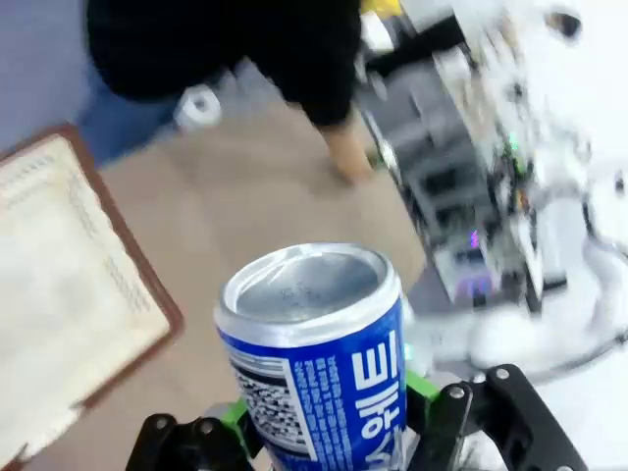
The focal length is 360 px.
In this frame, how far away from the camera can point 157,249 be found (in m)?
0.547

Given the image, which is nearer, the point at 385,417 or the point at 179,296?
the point at 385,417

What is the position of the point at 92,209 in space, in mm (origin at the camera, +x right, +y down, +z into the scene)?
(-213, -34, 307)

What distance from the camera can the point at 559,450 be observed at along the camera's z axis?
0.063 metres

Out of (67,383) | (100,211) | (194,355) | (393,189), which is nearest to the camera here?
(67,383)

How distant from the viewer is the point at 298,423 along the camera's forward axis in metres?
0.095

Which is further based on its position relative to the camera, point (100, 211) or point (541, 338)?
point (541, 338)

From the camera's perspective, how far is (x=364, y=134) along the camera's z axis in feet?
3.347

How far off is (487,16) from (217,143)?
12.063 ft

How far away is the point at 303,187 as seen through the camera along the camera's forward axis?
82.6 centimetres

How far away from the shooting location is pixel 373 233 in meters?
1.009

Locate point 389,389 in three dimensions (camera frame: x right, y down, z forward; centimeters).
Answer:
(2.4, 4.3, 9.6)

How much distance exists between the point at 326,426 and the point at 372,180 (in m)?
1.009

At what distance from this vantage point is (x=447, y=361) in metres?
0.868

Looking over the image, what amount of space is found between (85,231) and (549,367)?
36.36 inches

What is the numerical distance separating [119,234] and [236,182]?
0.383 metres

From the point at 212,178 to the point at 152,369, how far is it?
359mm

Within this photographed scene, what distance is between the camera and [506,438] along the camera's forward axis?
0.084 meters

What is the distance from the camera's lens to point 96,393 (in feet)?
0.879

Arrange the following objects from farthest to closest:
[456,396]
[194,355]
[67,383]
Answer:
[194,355] > [67,383] > [456,396]

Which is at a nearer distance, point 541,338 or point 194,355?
point 194,355

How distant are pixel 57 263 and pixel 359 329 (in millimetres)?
310

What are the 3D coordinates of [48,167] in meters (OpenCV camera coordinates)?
(-0.252, -0.074, 0.275)
